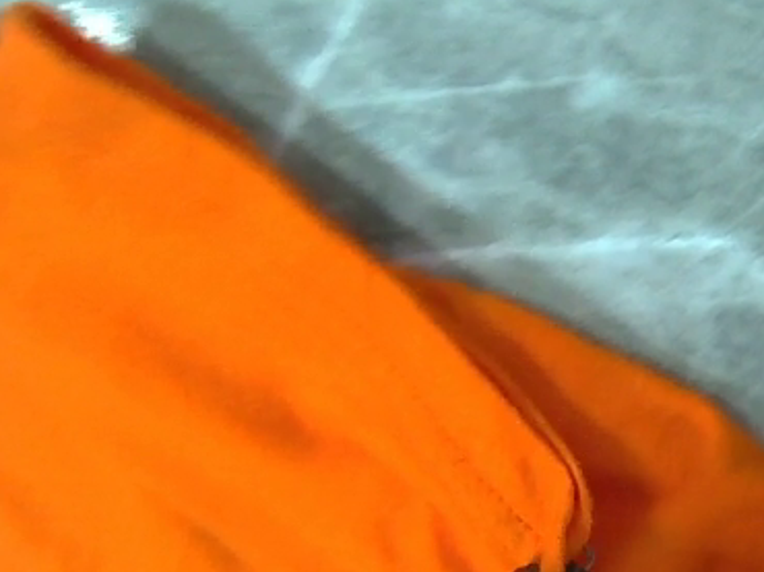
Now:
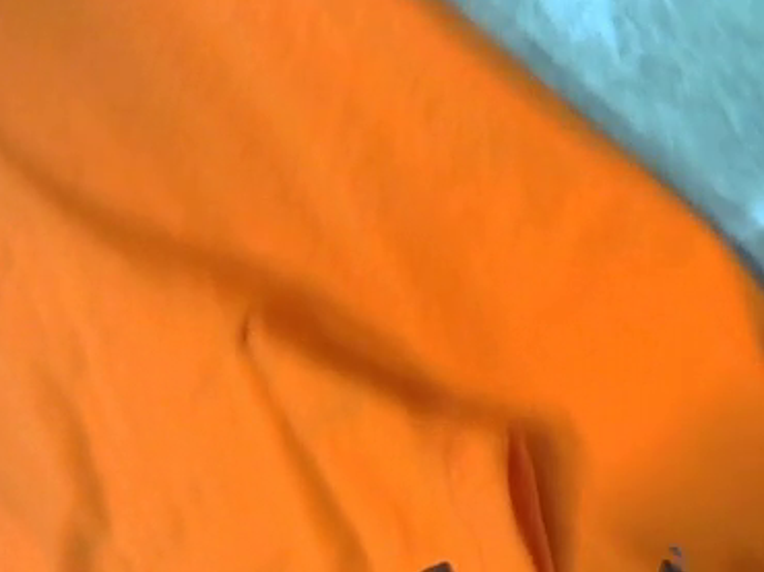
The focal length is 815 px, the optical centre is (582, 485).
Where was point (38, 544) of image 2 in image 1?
out of view
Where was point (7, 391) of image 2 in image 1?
out of view
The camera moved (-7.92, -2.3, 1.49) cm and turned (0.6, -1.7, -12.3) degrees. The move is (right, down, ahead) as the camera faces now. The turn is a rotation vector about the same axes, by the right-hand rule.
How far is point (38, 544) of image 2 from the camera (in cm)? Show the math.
Same point in image 1: out of view, so can't triangulate
Depth ≈ 26.7 cm
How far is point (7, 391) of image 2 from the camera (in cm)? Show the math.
Same point in image 1: out of view, so can't triangulate
Depth ≈ 24.0 cm
